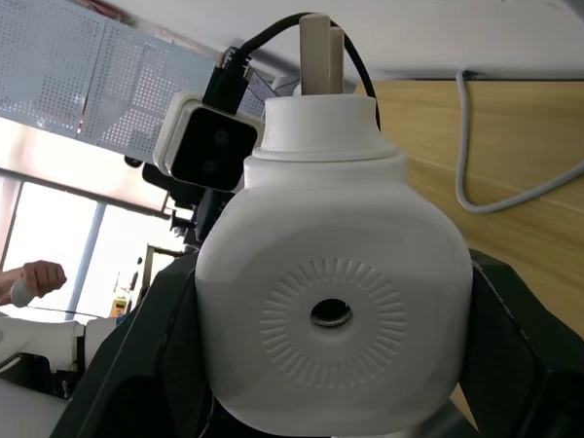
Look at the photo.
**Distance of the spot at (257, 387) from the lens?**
3.2 inches

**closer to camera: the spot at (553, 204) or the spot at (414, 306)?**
The spot at (414, 306)

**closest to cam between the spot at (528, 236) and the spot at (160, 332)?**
The spot at (160, 332)

